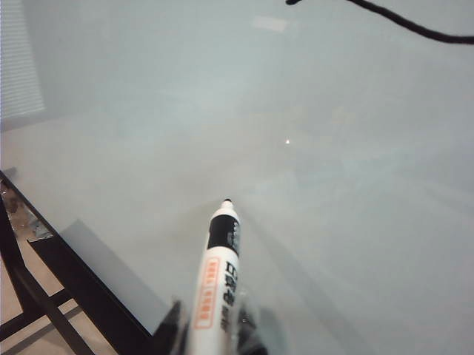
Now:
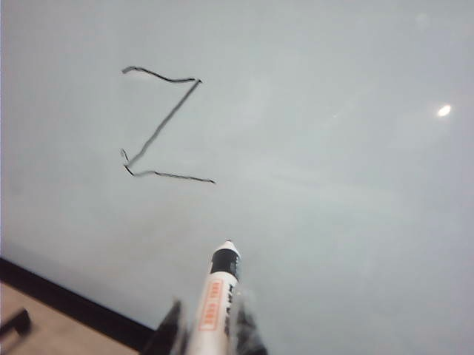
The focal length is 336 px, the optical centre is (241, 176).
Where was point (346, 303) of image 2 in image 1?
out of view
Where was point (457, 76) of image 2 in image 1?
out of view
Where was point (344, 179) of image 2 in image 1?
out of view
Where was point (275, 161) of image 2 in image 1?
out of view
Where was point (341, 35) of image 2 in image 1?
out of view
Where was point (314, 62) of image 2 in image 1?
out of view
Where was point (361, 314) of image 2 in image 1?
out of view
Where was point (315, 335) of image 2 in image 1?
out of view
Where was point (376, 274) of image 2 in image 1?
out of view
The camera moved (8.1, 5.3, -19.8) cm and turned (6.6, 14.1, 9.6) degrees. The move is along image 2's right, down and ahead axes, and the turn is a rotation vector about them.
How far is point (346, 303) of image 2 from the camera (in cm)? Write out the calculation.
In image 1: out of view, so can't triangulate
Depth by eye ≈ 32.8 cm
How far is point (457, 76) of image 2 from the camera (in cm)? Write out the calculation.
In image 1: out of view, so can't triangulate
Depth by eye ≈ 23.9 cm
